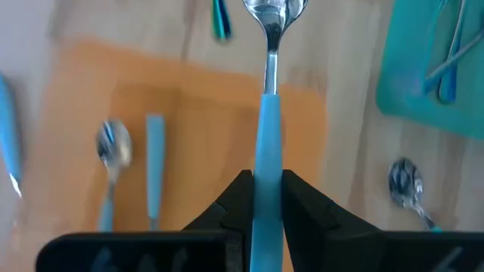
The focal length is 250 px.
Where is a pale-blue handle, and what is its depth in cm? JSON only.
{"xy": [266, 256], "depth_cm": 9.0}
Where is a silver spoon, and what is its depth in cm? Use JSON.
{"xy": [113, 139], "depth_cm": 20.6}
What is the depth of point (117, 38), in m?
0.222
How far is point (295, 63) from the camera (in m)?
0.244
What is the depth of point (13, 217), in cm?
20.6
